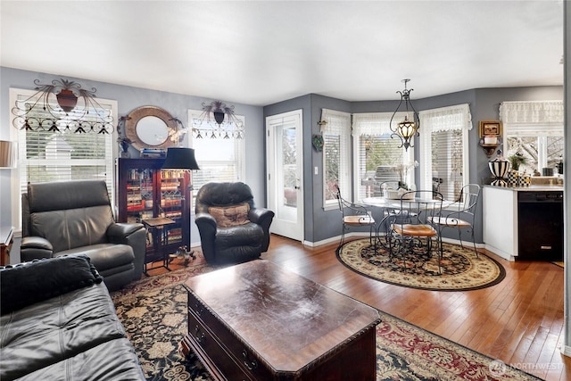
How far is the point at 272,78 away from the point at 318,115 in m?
1.19

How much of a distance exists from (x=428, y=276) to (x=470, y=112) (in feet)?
8.93

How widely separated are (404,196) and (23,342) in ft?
13.2

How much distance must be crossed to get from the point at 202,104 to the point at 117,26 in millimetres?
2376

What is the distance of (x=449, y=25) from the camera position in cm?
238

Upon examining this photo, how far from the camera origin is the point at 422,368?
1.78 m

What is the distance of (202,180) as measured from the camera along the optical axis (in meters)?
4.75

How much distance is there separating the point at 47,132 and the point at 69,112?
34cm

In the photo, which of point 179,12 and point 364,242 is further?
point 364,242

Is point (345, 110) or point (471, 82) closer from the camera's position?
point (471, 82)

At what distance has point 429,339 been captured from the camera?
2.08 m

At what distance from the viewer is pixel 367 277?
326cm

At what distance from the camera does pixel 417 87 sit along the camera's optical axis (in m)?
4.23

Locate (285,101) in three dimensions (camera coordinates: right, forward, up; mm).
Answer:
(-8, 5000, 1570)

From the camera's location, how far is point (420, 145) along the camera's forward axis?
4895 mm

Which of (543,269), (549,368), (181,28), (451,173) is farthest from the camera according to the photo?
(451,173)

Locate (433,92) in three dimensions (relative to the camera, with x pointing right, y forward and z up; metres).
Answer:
(2.34, 4.50, 1.56)

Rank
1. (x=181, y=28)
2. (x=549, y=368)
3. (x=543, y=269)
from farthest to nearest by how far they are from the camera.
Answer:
(x=543, y=269), (x=181, y=28), (x=549, y=368)

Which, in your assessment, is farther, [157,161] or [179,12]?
[157,161]

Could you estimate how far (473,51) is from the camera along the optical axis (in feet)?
9.57

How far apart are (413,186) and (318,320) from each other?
3.49 m

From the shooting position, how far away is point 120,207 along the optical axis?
3637mm

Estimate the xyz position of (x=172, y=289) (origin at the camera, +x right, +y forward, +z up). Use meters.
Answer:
(-1.19, 2.99, -1.04)
